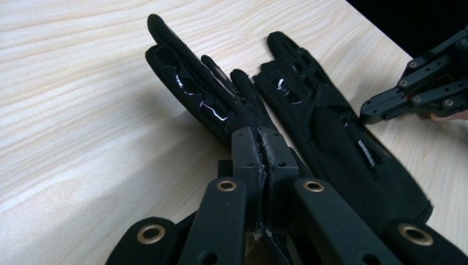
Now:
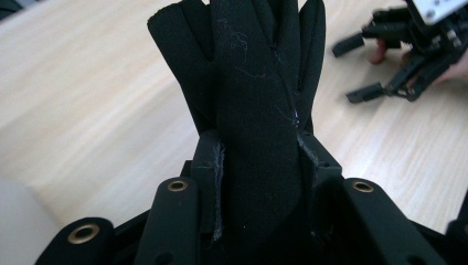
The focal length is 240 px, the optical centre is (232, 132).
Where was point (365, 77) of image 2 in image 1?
[355, 92]
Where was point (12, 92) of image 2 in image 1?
out of view
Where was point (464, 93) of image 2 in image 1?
[444, 133]
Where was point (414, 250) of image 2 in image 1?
on the gripper
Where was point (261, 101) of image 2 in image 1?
moved
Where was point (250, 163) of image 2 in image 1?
moved
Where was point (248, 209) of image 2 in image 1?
moved
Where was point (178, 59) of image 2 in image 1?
moved
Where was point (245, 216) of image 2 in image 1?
moved
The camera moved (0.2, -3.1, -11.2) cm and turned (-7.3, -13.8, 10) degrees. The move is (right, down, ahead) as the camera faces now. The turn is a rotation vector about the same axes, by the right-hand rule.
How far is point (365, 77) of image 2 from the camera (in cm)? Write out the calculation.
In image 1: (355, 92)
Lens distortion: small
Without the rotation = (355, 92) rotated by (7.3, 13.8, -10) degrees = (433, 18)
Parallax in x = 433 - 365 = 68 px
Pixels from centre = 433 - 232 = 201 px
Depth = (focal length × move right - pixels from centre × move ahead) / parallax = (240 × 0.2 - 201 × (-11.2)) / 68 = (48 - (-2251.2)) / 68 = 2299.2 / 68 = 33.8 cm
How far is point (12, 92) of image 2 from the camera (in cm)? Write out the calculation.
In image 1: out of view, so can't triangulate
Estimated depth ≈ 28.5 cm
